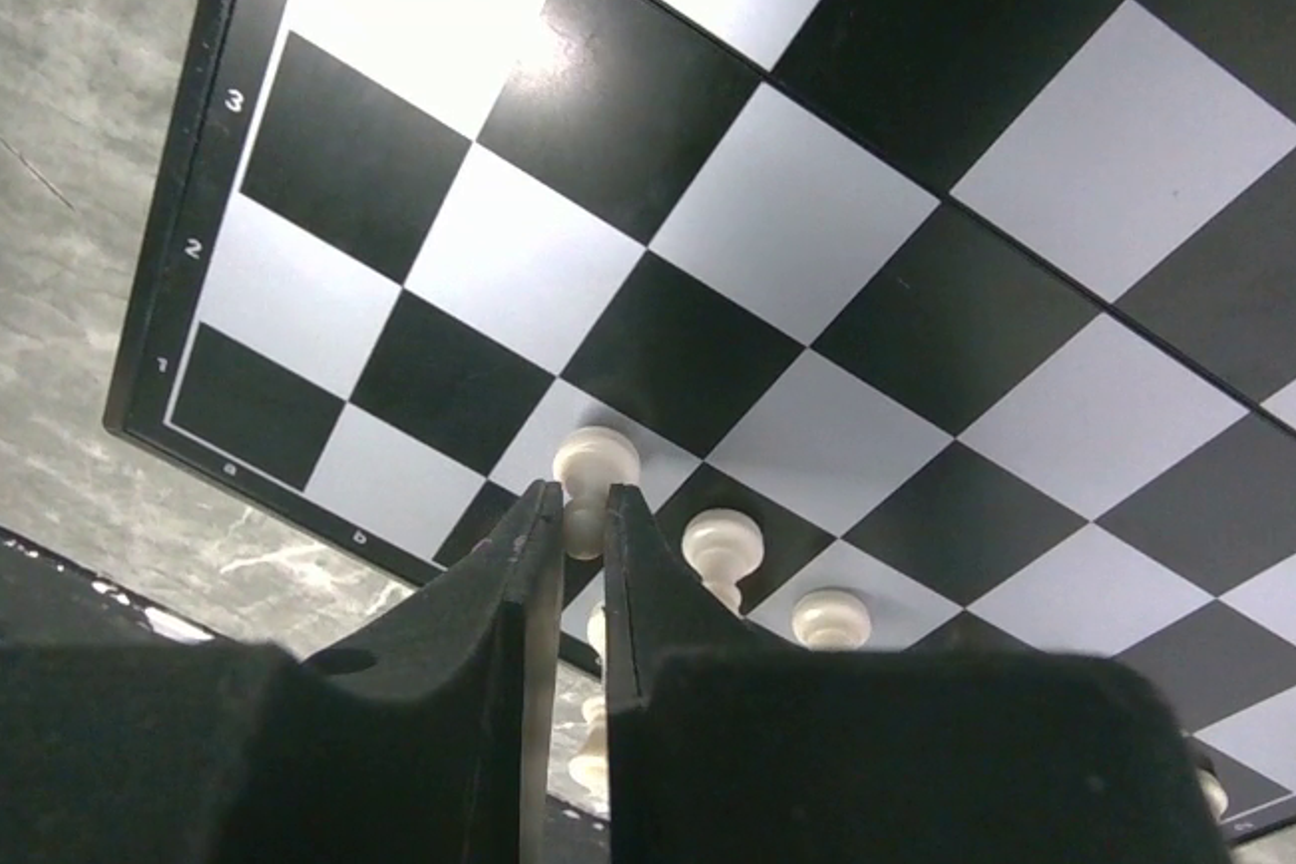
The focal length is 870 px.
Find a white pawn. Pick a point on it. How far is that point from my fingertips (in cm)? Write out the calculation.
Where the fingertips would meet: at (583, 497), depth ≈ 14.9 cm
White pawn: at (721, 536), depth ≈ 16.5 cm
Forward = object depth − fingertip depth = 16.5 − 14.9 = 1.6 cm
Right of the fingertips ≈ 2.6 cm
Down from the fingertips ≈ 1.0 cm
Straight-line distance = √(forward² + right² + down²) = √(1.6² + 2.6² + 1.0²) = 3.2 cm
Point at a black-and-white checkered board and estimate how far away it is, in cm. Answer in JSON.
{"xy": [962, 241], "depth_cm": 12.9}
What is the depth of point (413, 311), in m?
0.15
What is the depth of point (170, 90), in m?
0.16
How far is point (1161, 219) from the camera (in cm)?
12.2
